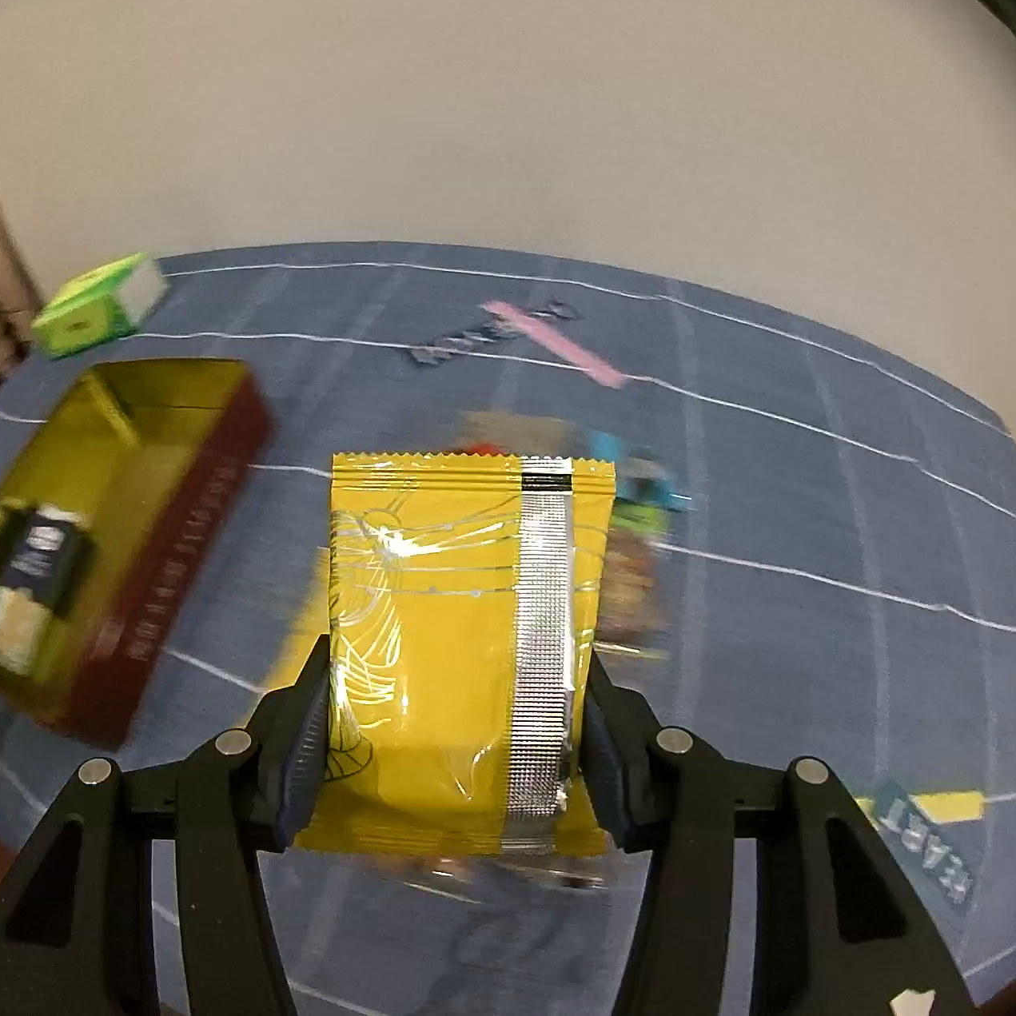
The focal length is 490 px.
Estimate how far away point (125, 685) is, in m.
0.193
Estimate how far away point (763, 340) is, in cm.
33.7
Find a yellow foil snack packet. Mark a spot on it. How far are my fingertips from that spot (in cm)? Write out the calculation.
Where the fingertips would meet: at (457, 655), depth ≈ 12.9 cm
Yellow foil snack packet: at (455, 583), depth ≈ 10.8 cm
Ahead = object depth - fingertip depth = 10.8 - 12.9 = -2.1 cm
Right of the fingertips ≈ -0.1 cm
Down from the fingertips ≈ -2.2 cm
Distance = sqrt(ahead^2 + right^2 + down^2) = sqrt((-2.1)^2 + (-0.1)^2 + (-2.2)^2) = 3.0 cm
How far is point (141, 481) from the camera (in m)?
0.286
